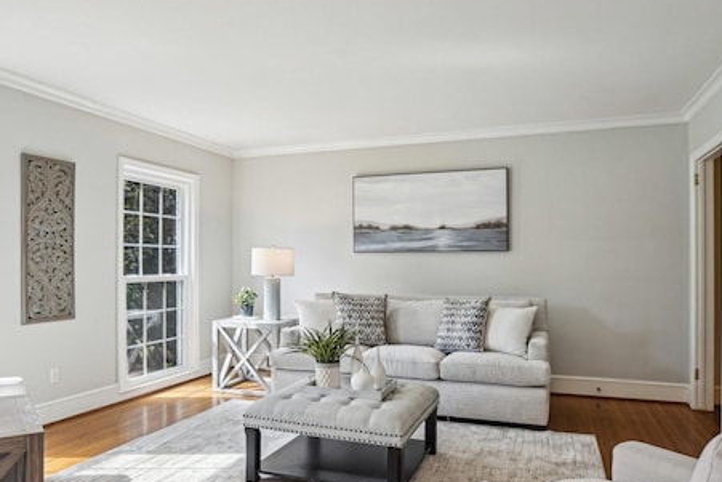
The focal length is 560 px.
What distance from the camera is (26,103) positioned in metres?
3.82

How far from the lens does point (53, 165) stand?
3.97 m

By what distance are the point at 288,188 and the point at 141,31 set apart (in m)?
3.09

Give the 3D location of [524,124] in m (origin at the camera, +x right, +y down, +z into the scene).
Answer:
(1.44, -1.03, 5.14)

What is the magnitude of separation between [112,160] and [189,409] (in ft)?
6.95

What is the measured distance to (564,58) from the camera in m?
3.56

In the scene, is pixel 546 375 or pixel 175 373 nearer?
pixel 546 375

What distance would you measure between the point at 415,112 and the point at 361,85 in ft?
2.81

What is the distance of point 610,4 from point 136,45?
2516 mm

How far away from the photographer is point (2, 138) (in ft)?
11.9

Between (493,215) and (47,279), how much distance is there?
3.77 metres

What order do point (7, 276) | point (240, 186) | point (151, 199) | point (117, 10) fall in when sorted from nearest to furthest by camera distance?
point (117, 10)
point (7, 276)
point (151, 199)
point (240, 186)

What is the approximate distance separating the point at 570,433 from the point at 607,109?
8.45 feet

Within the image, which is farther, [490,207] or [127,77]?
[490,207]

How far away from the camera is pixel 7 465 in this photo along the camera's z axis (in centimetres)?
174

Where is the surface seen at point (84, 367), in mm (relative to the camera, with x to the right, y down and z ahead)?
(-2156, 984, 4235)

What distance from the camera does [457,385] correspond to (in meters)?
4.20

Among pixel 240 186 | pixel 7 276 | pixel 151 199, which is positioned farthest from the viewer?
pixel 240 186

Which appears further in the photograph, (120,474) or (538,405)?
(538,405)

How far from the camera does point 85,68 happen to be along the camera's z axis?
3.58m

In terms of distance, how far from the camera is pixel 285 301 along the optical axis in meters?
6.00

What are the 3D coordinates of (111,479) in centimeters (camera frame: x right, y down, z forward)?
(-135, 129, 292)

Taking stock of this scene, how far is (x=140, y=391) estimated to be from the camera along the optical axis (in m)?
4.79
